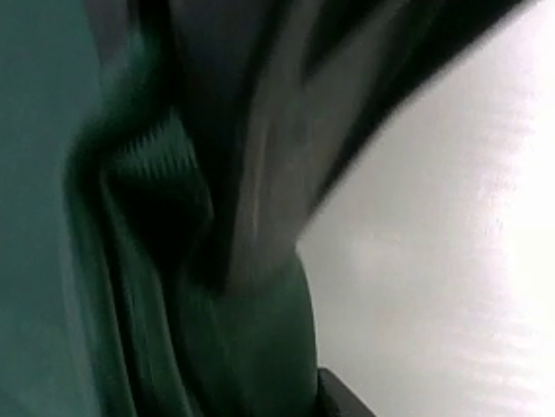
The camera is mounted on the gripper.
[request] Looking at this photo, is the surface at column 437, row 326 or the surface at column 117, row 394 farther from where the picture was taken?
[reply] surface at column 437, row 326
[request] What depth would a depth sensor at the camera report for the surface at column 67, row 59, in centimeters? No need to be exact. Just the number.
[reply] 18
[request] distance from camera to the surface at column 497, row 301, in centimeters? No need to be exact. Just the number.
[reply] 17
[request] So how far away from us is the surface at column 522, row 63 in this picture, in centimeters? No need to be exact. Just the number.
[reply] 16
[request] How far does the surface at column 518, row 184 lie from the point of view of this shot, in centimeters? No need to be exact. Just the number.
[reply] 16
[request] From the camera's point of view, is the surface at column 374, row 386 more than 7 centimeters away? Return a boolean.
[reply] true
